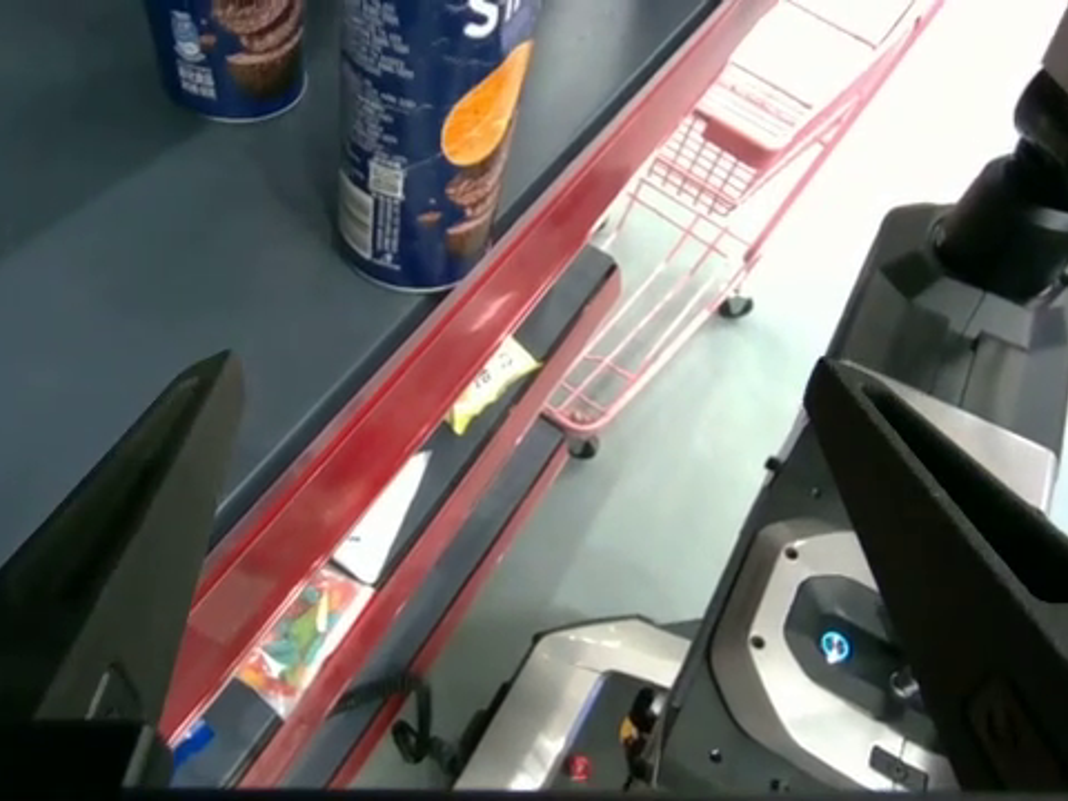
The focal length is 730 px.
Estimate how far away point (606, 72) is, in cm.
39.7
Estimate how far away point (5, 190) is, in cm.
29.8
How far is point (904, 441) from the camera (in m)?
0.107
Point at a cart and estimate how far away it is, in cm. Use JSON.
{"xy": [722, 181], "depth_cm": 86.5}
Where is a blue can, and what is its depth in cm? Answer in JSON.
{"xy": [434, 52], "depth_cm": 22.1}
